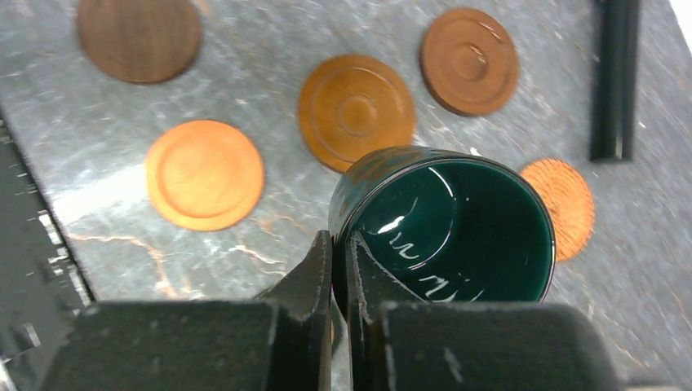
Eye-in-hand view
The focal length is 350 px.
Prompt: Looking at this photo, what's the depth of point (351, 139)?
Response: roughly 31.2cm

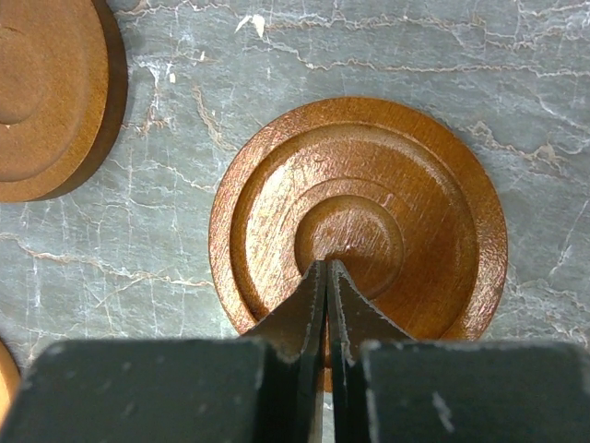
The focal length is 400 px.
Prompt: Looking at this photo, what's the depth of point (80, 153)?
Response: roughly 17.3cm

